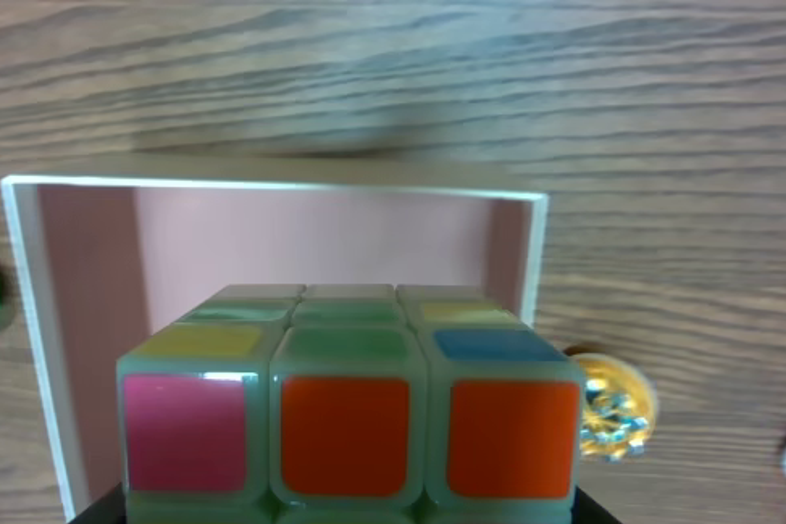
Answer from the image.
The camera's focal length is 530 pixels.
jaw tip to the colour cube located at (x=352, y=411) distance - 1.5 in
